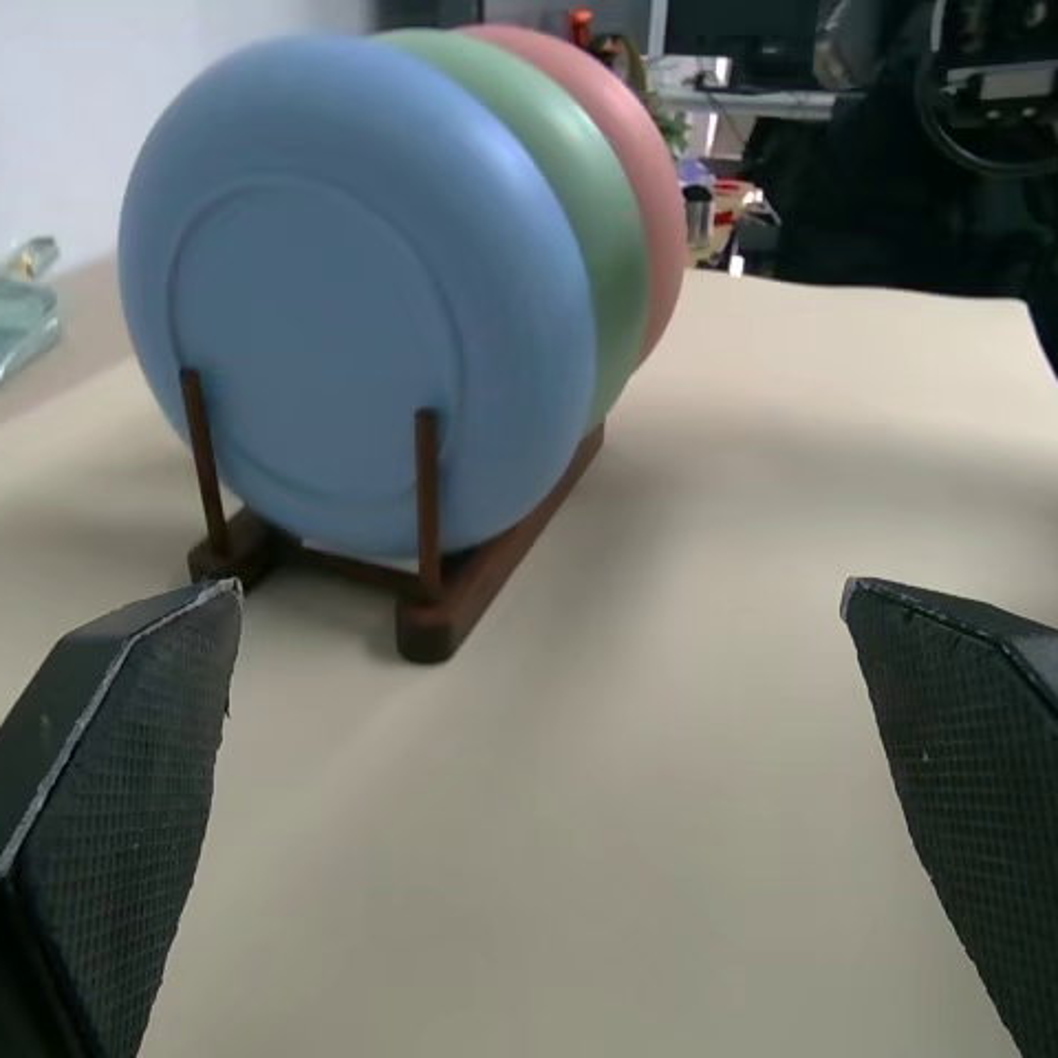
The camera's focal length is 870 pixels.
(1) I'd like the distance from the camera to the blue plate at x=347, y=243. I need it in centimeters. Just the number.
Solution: 25.5
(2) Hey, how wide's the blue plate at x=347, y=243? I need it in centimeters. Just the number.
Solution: 16.7
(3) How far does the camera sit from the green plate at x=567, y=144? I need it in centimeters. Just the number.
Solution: 29.8
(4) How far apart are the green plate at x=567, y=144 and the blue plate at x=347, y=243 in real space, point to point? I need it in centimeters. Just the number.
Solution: 9.5
